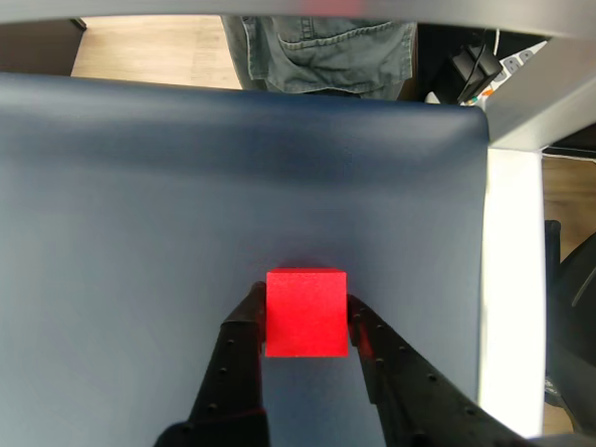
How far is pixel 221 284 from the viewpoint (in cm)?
15.3

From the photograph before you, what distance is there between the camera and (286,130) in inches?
6.18

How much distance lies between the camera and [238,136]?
0.157 meters

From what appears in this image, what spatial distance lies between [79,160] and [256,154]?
114mm

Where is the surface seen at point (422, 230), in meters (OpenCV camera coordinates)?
(0.077, 0.005, 0.154)

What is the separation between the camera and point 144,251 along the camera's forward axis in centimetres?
15.4

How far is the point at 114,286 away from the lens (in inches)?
6.03

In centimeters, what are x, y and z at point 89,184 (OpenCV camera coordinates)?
(-13.3, -2.5, 15.6)

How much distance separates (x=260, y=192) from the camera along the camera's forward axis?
0.511ft

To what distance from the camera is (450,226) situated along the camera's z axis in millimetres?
154

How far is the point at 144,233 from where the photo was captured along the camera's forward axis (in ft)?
0.508

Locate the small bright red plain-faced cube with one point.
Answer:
(305, 311)

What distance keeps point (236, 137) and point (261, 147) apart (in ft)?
0.056

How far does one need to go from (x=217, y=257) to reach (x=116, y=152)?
0.094m

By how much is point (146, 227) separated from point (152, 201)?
1.7cm
